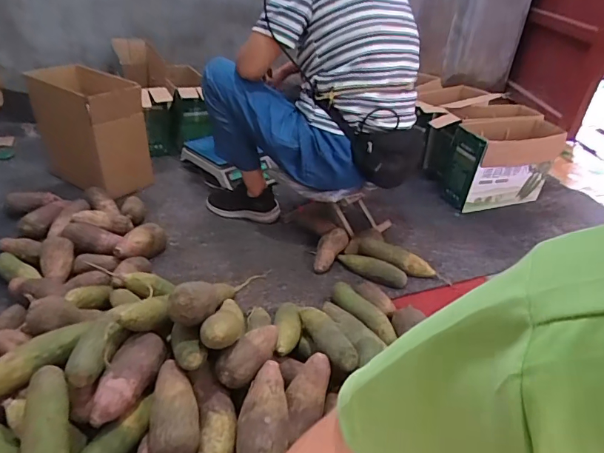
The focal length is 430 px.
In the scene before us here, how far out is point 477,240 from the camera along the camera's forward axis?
1373 mm

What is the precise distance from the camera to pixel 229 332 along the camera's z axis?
681mm

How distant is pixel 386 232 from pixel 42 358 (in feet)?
3.220

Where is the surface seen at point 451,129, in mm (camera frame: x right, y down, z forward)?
(531, -345, 1519)

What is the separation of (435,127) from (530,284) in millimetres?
1467

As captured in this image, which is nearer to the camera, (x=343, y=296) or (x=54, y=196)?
(x=343, y=296)

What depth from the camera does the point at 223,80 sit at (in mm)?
1154

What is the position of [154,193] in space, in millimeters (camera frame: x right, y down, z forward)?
(-504, -112, 1465)

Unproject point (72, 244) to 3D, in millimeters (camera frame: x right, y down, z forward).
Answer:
(-594, 47, 1109)

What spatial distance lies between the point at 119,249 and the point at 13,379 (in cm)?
46.9

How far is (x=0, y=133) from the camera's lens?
1.831 m

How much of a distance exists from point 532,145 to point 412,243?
561 mm

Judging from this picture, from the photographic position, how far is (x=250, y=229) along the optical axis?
4.387ft

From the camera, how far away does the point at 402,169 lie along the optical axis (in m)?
1.092

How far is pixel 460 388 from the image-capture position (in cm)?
20.1

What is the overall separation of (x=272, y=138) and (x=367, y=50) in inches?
12.38

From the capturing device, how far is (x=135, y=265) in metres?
1.057

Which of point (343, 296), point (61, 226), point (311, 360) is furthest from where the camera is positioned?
point (61, 226)

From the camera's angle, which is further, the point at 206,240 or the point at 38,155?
the point at 38,155

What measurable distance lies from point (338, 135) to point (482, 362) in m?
0.921

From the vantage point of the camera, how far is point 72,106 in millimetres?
1292

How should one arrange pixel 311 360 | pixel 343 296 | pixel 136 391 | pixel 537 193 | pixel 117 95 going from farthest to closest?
pixel 537 193
pixel 117 95
pixel 343 296
pixel 311 360
pixel 136 391

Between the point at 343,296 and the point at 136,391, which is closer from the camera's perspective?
the point at 136,391
